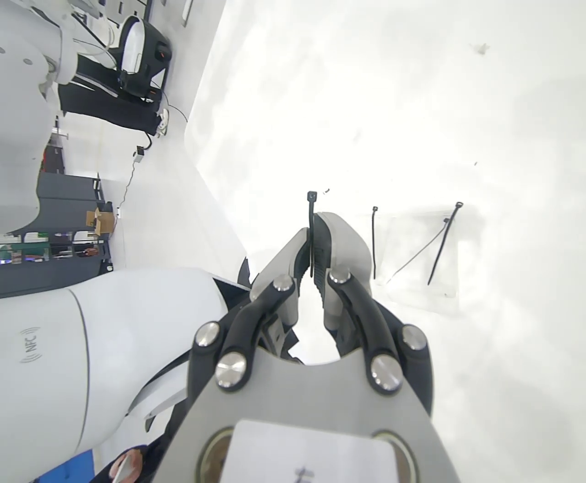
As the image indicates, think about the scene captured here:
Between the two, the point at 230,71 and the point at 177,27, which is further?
the point at 177,27

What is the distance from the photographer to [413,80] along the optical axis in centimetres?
22.5

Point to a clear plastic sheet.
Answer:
(451,275)

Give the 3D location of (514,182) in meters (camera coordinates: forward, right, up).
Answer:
(0.180, 0.179, 0.038)

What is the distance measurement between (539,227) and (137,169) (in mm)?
4020

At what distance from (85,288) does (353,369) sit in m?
0.419

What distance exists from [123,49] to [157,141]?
87.9cm

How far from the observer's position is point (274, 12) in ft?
1.138

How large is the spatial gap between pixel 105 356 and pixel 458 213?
45.3 cm

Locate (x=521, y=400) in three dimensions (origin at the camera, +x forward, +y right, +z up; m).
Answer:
(0.178, 0.185, -0.154)

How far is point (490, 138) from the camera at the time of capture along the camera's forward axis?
18.8 centimetres

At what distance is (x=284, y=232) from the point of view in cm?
34.5

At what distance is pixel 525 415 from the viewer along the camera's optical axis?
6.93 inches

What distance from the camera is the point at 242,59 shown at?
15.74 inches

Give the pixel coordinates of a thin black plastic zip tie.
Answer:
[311, 206]

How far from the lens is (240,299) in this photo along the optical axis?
2.314 feet

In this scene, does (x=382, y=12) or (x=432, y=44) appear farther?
(x=382, y=12)

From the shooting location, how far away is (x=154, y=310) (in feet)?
1.085

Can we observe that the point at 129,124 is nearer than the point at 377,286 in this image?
No
